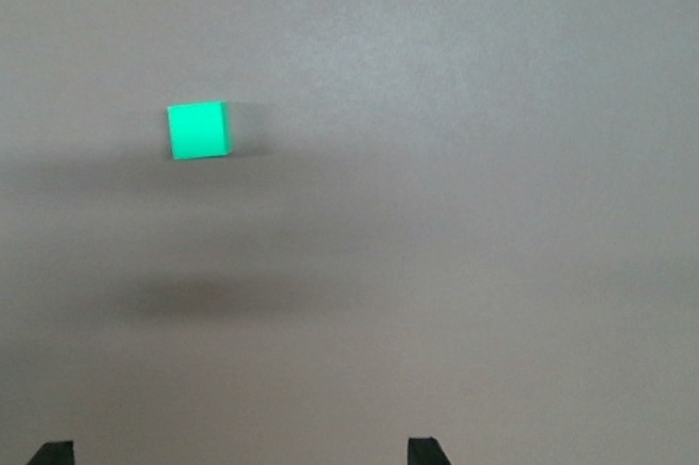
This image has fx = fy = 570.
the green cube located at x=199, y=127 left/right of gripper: Left
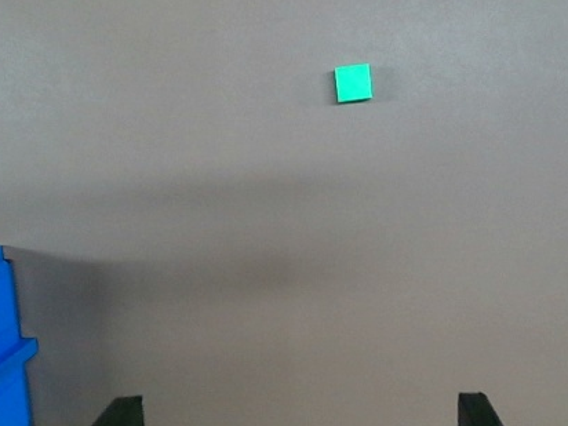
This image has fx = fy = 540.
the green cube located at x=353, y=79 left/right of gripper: Right
